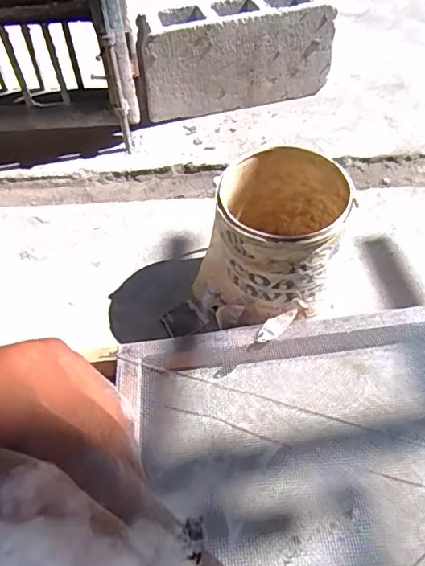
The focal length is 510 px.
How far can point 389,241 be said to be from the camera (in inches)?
32.01

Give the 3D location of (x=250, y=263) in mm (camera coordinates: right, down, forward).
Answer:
(47, -25, 626)

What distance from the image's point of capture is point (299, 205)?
0.742 m

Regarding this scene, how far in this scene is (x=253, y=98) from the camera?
106.3 centimetres

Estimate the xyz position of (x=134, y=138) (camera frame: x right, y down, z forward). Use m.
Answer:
(-0.164, -0.301, 1.034)

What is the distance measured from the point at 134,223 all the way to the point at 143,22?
0.391m

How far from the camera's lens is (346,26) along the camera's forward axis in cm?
128.2

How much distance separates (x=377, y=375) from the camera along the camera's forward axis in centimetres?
67.4

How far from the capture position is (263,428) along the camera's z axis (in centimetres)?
64.3

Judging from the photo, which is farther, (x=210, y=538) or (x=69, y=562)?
(x=210, y=538)

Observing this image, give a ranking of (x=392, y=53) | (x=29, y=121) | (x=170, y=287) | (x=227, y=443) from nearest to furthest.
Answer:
1. (x=227, y=443)
2. (x=170, y=287)
3. (x=29, y=121)
4. (x=392, y=53)

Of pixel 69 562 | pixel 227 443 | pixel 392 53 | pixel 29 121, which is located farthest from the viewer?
pixel 392 53

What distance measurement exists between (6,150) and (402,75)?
89.3cm

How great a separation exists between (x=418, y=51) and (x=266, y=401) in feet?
3.213

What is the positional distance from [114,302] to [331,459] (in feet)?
1.247

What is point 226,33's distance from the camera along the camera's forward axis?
0.927 meters

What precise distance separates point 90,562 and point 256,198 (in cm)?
67.1

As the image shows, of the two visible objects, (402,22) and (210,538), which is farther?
(402,22)

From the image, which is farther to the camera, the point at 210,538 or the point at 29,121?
the point at 29,121

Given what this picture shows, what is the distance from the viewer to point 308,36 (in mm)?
978

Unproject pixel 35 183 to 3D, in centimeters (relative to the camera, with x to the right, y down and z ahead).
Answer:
(-34.8, -19.7, 99.0)

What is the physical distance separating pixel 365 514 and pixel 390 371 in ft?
0.597

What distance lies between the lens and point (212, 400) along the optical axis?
26.09 inches
